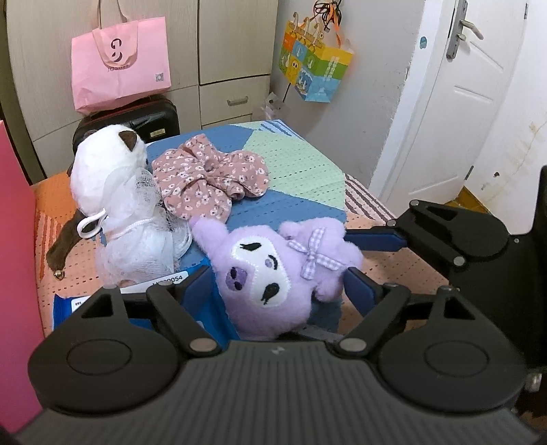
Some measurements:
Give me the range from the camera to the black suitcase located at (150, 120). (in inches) about 26 inches
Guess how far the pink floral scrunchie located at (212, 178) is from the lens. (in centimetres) about 20 centimetres
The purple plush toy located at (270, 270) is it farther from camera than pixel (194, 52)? nope
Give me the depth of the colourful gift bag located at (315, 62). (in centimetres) about 65 centimetres
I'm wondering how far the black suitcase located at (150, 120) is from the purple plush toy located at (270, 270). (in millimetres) about 692 millimetres
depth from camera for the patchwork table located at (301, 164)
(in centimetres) about 29 centimetres
